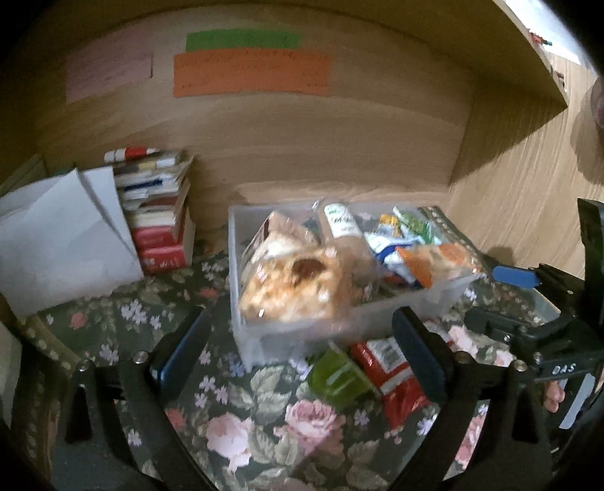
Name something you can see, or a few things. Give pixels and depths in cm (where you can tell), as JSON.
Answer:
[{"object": "floral cloth", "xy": [242, 423], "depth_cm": 14.1}, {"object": "red snack pack", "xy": [393, 378], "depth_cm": 16.1}, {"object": "wooden back wall", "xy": [302, 151], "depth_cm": 31.6}, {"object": "clear plastic bin", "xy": [247, 332]}, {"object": "green cup", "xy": [336, 378], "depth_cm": 14.8}]

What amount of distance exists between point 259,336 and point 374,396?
0.12 m

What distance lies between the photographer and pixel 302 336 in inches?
6.24

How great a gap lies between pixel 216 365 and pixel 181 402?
51 millimetres

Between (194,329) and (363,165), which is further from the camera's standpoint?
(363,165)

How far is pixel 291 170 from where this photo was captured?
0.33 metres

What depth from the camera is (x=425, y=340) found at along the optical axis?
0.08 meters

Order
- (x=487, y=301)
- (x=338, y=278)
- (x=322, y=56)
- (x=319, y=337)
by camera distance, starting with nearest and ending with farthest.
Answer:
(x=338, y=278), (x=319, y=337), (x=322, y=56), (x=487, y=301)

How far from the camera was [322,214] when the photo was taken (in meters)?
0.24

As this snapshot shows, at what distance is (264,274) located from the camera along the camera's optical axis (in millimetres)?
160

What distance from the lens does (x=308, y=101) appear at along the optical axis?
0.27 meters

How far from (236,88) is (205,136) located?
7.4 centimetres

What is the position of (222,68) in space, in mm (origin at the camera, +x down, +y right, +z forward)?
(-215, -96, 209)

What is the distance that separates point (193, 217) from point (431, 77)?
45.5 cm

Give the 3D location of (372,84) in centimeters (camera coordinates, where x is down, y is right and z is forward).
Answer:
(-23.3, 10.2, 26.8)

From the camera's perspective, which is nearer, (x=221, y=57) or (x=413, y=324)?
(x=413, y=324)

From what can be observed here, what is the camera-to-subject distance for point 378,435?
0.448ft

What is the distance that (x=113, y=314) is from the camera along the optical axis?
16.7 centimetres
